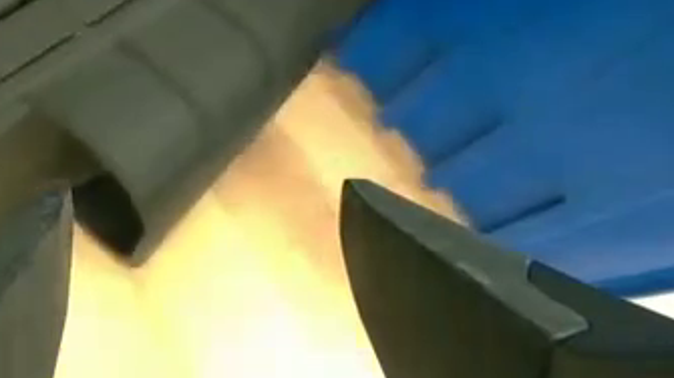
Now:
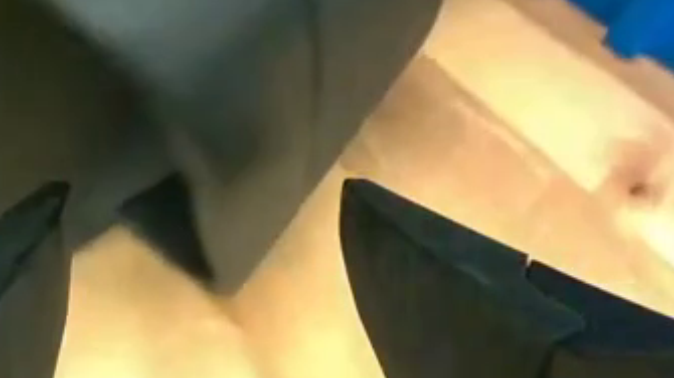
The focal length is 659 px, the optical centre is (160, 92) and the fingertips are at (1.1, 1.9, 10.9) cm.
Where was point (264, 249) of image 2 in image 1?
[161, 240]
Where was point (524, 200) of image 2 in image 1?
[312, 208]
